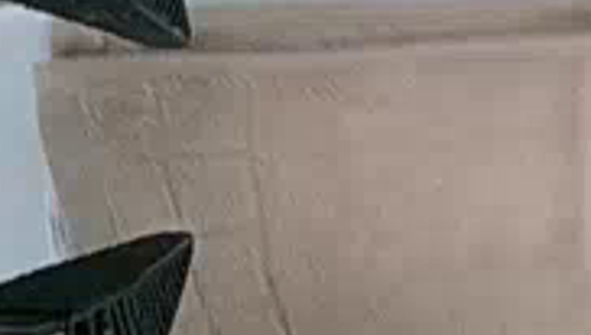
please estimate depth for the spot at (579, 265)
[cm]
Approximately 32.0cm
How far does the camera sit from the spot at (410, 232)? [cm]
Approximately 29.8cm
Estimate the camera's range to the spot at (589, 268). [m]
Approximately 0.321m
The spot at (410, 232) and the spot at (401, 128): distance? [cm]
Approximately 4.5cm
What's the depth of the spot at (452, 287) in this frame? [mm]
Approximately 306mm
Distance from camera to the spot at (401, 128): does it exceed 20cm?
Yes
